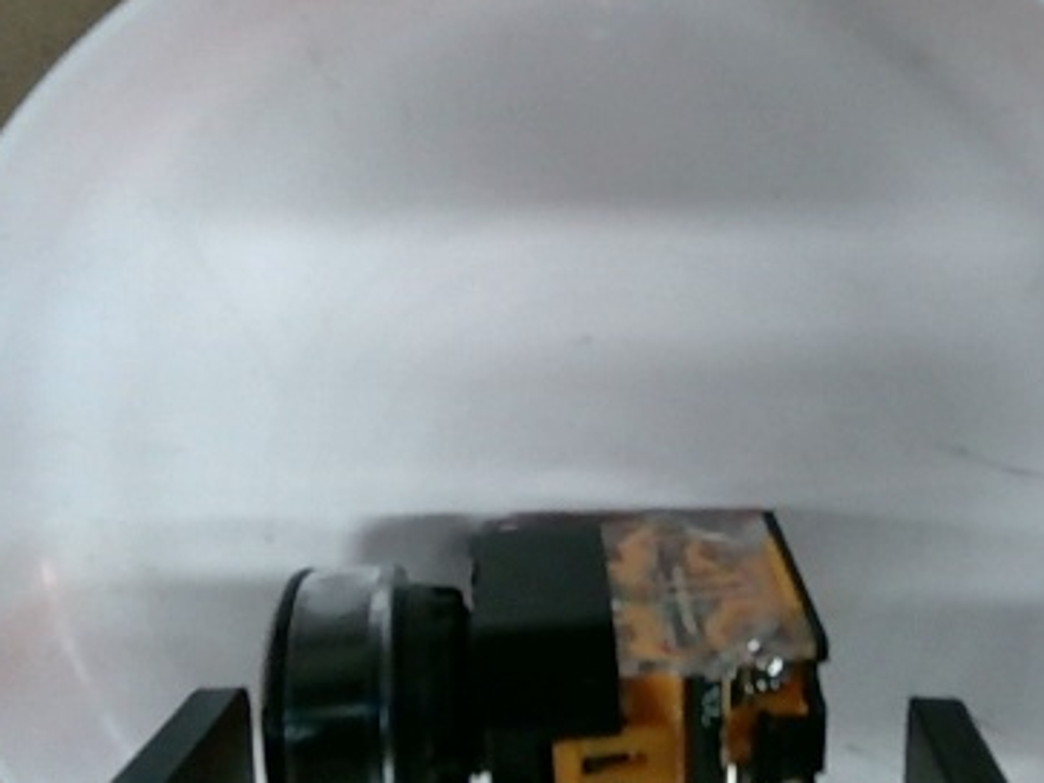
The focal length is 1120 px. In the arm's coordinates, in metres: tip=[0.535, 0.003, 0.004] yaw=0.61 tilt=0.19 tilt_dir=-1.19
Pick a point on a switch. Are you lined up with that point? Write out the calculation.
Switch: at (602, 675)
Going straight down, the gripper lands at: (594, 687)
Gap right in the picture ≈ 0.004 m
Gap up in the picture ≈ 0.025 m
Picture right, in the arm's axes = (cos(yaw), sin(yaw)) = (cos(0.61), sin(0.61)) = (0.820, 0.573)
Picture up, in the arm's axes = (-sin(yaw), cos(yaw)) = (-0.573, 0.820)
Move = gap right × picture right + gap up × picture up = 0.004 × (0.820, 0.573) + 0.025 × (-0.573, 0.820) = (-0.011, 0.023) m
Target = tip + move = (0.535, 0.003) + (-0.011, 0.023) = (0.524, 0.026) m
Length of the move = √((-0.011)² + 0.023²) = 0.025 m
Lined up (within 0.02 m)? 0.025 ≥ 0.02, so no
